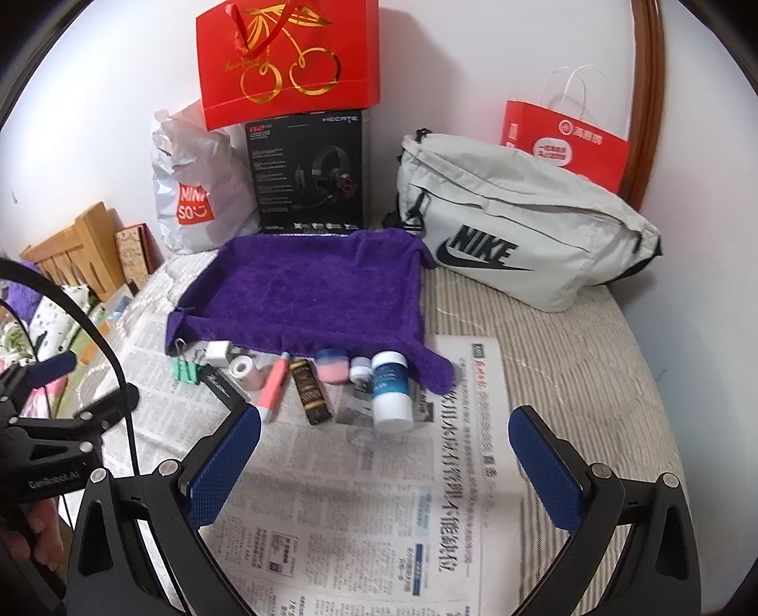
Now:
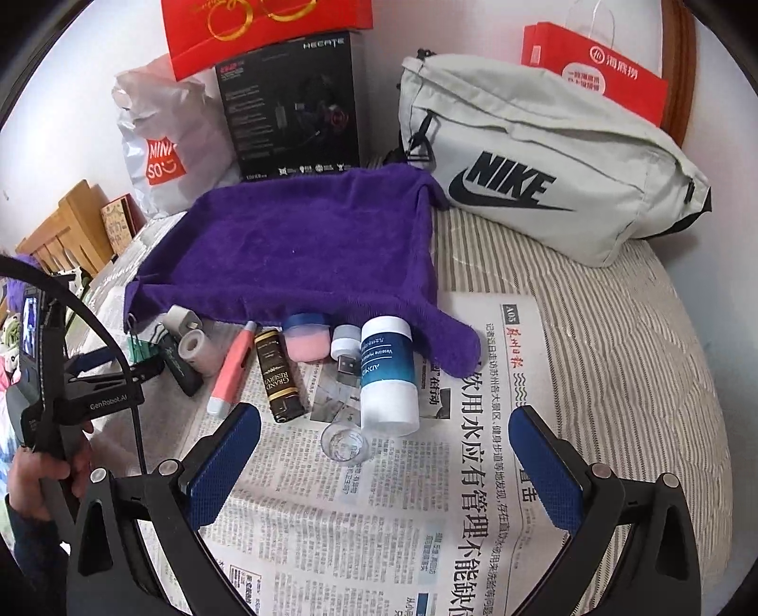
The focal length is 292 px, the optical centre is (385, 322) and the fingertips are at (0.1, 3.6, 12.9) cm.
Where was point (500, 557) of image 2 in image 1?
[473, 517]
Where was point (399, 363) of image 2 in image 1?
[399, 382]
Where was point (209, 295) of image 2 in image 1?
[250, 330]
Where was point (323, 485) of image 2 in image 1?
[347, 466]
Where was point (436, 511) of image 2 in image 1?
[426, 481]
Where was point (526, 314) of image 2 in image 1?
[490, 351]
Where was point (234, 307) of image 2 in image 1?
[273, 341]
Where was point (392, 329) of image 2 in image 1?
[393, 360]
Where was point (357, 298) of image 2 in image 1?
[367, 338]
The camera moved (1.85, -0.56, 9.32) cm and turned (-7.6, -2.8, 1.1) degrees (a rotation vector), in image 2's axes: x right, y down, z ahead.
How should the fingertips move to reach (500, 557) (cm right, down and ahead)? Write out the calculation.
Match in image 1: (473, 517)
Lens distortion: too large to triangulate
Depth by eye ≈ 12.5 cm
Right of the camera ≈ 7.1 cm
Down from the camera ≈ 14.5 cm
From the fingertips = (right, down, depth) - fingertips = (7.1, 14.5, 12.5) - (0.1, 3.6, 12.9) = (7.0, 10.9, -0.4) cm
If I closed now, would that point be between the fingertips? no
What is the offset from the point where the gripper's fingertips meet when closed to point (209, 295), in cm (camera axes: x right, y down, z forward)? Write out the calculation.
Match in image 1: (250, 330)
Lens distortion: too large to triangulate
Depth by eye ≈ 22.2 cm
Right of the camera ≈ -15.4 cm
Down from the camera ≈ -2.4 cm
From the fingertips = (right, down, depth) - fingertips = (-15.4, -2.4, 22.2) - (0.1, 3.6, 12.9) = (-15.5, -6.0, 9.3) cm
If I closed now, would that point be between the fingertips? no
